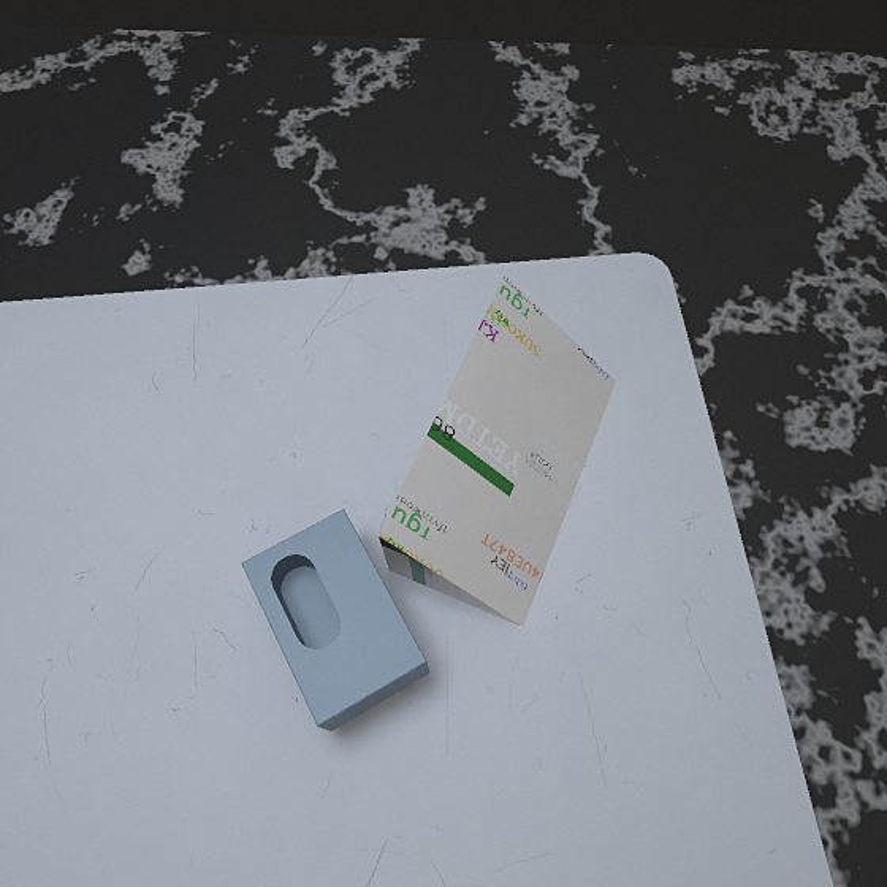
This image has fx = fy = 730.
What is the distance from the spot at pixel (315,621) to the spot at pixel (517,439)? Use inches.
About 4.7 inches.
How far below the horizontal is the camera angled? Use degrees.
About 66 deg.
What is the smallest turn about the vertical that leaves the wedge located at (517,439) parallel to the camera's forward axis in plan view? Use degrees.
About 25 deg.
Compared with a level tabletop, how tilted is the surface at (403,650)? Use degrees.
About 0 deg.
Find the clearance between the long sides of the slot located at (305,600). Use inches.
About 0.7 inches.
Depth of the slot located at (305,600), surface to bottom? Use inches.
About 0.8 inches.
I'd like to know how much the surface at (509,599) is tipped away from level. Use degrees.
About 40 deg.
